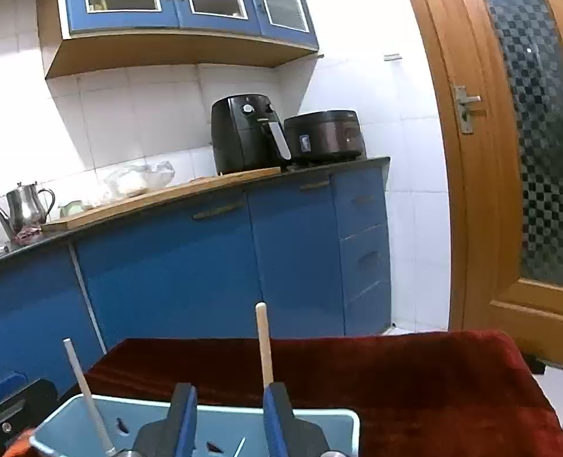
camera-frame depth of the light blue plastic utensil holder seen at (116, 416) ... 0.197 m
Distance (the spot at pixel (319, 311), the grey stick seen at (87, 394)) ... 1.046 m
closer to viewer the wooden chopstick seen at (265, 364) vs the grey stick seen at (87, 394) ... The wooden chopstick
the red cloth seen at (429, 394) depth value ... 0.305 m
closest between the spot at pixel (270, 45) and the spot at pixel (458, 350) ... The spot at pixel (458, 350)
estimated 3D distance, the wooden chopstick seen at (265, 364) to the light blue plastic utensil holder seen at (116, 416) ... 0.121 m
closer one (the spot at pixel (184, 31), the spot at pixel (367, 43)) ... The spot at pixel (184, 31)
